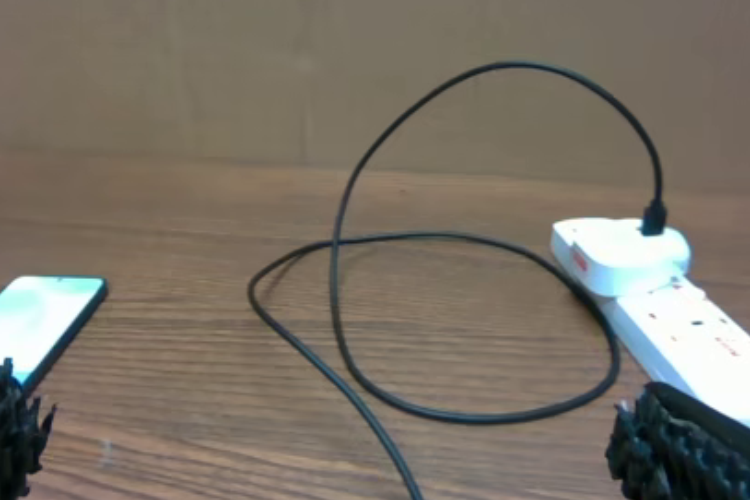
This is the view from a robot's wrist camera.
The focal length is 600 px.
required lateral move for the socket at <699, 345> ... right
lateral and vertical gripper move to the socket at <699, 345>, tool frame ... right by 20.0 centimetres, down by 14.8 centimetres
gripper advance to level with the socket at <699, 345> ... 19.9 centimetres
